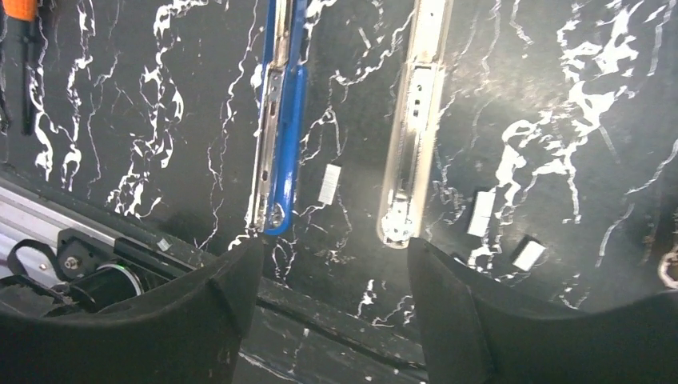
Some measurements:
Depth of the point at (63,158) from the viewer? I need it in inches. 15.0 in
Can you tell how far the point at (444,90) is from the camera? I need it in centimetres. 26.7 cm
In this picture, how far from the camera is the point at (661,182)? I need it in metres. 0.245 m
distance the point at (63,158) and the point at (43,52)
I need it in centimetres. 10.9 cm
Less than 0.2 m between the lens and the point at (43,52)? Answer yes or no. no
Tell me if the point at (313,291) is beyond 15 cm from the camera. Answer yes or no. yes
